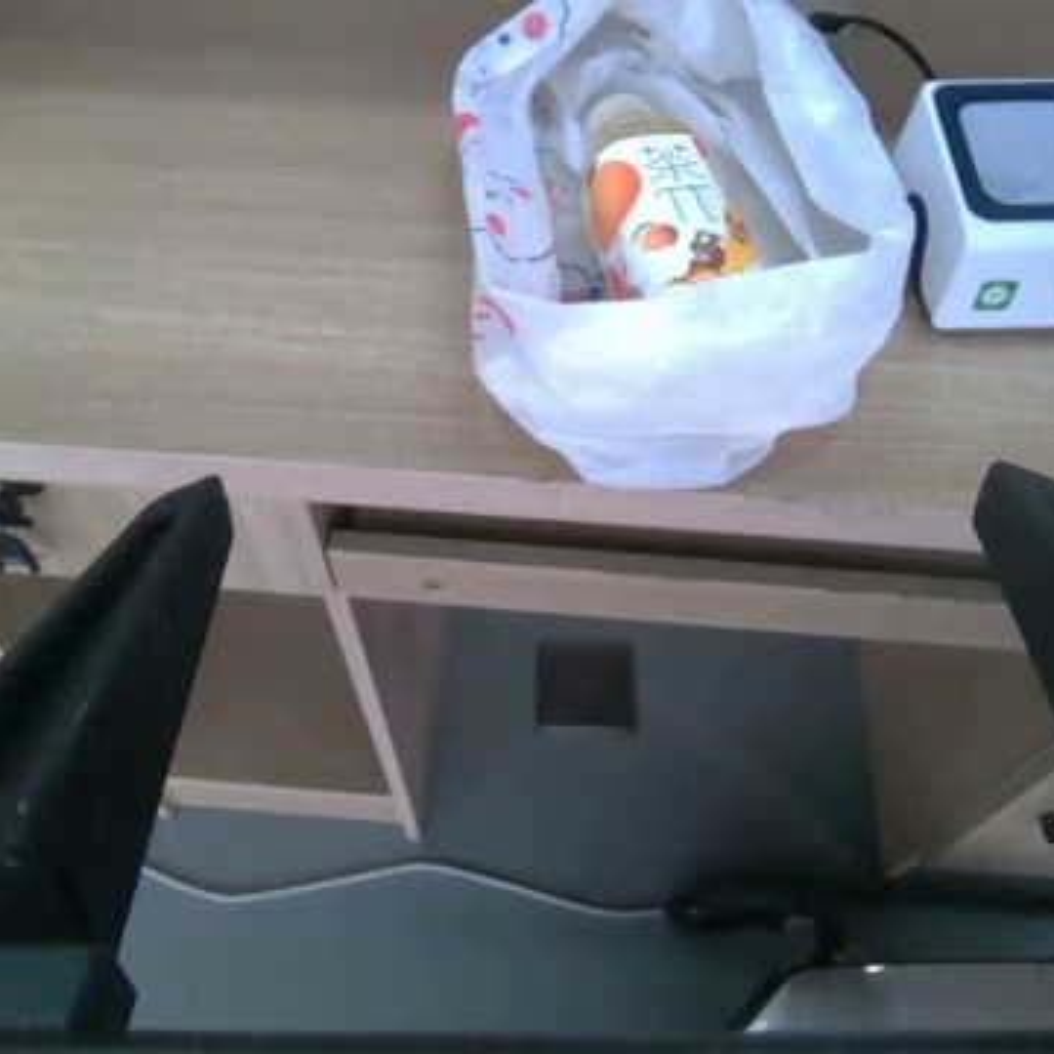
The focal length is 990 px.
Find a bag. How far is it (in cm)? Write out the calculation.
Location: (686, 349)
Edge pixels: (472, 244), (912, 244)
Size in the image = 912 - 472 = 440 px
Physical size ≈ 17.5 cm
Distance = focal length * physical size / size in the image = 990 * 17.5 / 440 = 39.4 cm
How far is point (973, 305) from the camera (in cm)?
45.7
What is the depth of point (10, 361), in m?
0.455
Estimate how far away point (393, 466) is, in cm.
42.3
